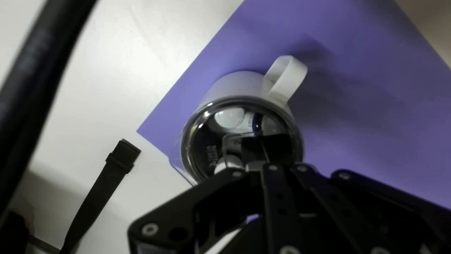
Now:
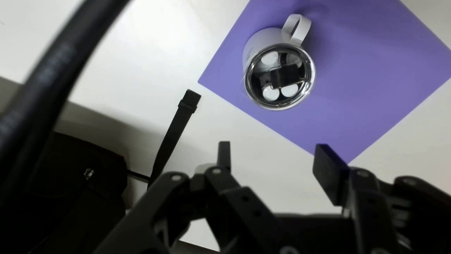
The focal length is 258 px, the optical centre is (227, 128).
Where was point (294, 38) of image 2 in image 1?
[274, 91]
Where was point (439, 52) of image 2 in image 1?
out of view
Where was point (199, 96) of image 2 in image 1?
[138, 151]
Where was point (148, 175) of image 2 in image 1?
[59, 246]
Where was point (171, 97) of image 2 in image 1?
[97, 146]
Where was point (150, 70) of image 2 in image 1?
[70, 103]
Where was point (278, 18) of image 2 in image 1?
[262, 59]
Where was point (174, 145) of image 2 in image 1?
[98, 213]
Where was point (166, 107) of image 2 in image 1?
[90, 159]
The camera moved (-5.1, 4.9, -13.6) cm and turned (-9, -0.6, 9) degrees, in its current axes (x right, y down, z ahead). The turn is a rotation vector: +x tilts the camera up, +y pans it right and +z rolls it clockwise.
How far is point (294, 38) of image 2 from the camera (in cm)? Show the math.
Match in image 1: (274, 91)
Lens distortion: small
Corrected for the turn = (274, 91) rotated by (9, 0.6, -9) degrees = (269, 41)
Disparity in x = 269 - 294 = -25 px
Pixels from centre = 269 - 227 = 42 px
Depth = (focal length · move right - pixels from centre · move ahead) / disparity = (258 · (-5.1) - 42 · (-13.6)) / (-25) = (-1315.8 - (-571.2)) / (-25) = -744.6 / (-25) = 29.8 cm
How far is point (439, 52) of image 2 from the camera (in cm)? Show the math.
Match in image 1: out of view, so can't triangulate
Estimated depth ≈ 38.9 cm
